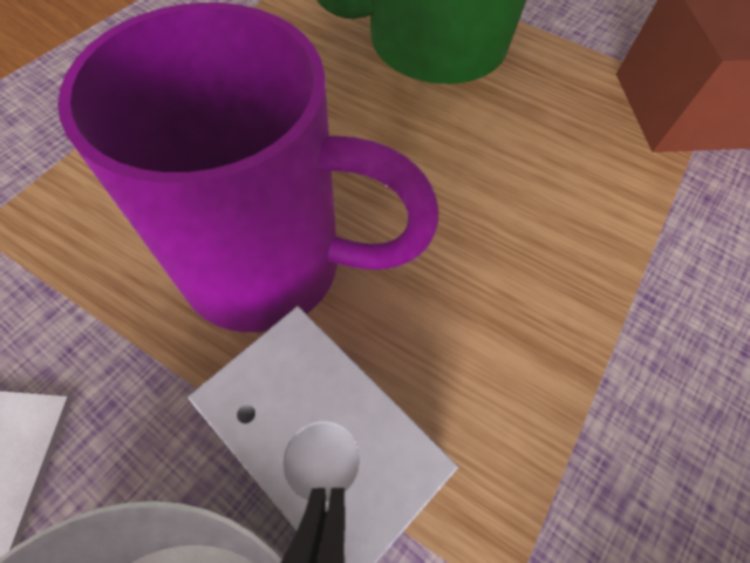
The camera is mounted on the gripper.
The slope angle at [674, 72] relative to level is 90°.
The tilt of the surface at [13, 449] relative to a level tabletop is 0°.
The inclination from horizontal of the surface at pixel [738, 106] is 90°.
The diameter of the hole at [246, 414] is 0.6 centimetres.
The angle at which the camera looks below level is 62°.
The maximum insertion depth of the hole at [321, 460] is 0.3 centimetres.
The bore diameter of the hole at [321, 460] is 2.2 centimetres.
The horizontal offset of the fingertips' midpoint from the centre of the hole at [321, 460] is 1.4 centimetres.
